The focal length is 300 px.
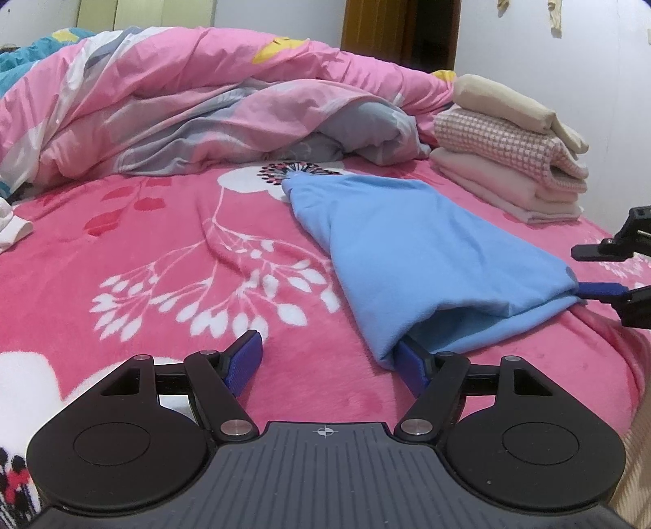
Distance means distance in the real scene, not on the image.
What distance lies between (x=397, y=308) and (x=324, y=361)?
0.150 ft

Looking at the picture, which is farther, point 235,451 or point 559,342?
point 559,342

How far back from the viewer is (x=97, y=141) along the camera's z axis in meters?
0.349

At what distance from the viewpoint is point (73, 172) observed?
34.3cm

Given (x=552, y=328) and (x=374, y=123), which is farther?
(x=374, y=123)

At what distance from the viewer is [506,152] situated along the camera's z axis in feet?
1.380

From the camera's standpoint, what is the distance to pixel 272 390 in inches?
5.22

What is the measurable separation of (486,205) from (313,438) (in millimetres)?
526

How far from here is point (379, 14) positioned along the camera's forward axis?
1.789 meters

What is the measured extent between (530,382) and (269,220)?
27.6 cm

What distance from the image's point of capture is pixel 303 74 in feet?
1.663

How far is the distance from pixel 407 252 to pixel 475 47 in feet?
6.741

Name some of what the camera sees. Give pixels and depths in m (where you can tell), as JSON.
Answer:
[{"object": "white garment", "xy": [12, 224]}, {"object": "pink flowered blanket", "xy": [163, 252], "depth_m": 0.232}, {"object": "light blue garment", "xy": [415, 252], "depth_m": 0.202}]

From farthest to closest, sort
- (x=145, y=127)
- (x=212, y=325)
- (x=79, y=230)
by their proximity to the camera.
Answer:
1. (x=145, y=127)
2. (x=79, y=230)
3. (x=212, y=325)

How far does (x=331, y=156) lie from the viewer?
54.5 centimetres

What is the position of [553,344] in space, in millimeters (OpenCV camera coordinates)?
(160, 53, 167)

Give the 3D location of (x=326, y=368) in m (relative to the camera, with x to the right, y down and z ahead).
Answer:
(0.000, 0.050, 0.148)

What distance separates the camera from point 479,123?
467mm
